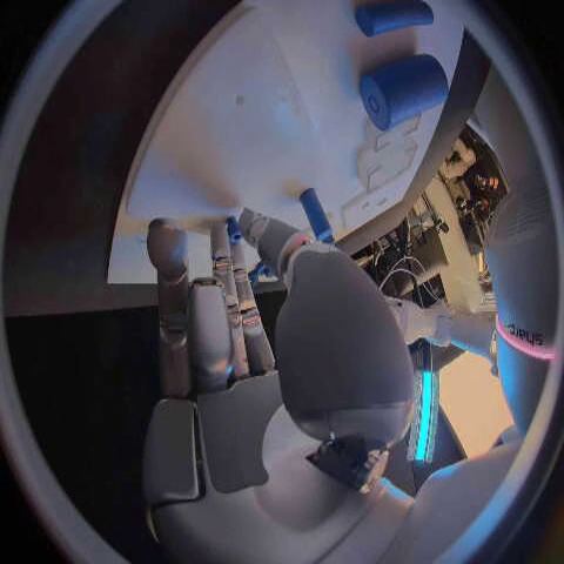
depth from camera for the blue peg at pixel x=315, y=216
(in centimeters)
13.0
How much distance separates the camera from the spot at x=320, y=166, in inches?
5.1
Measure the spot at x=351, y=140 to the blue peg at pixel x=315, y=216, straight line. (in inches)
2.7
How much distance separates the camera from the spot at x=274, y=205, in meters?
0.153
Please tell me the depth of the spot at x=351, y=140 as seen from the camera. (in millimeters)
110
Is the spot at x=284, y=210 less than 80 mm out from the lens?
no
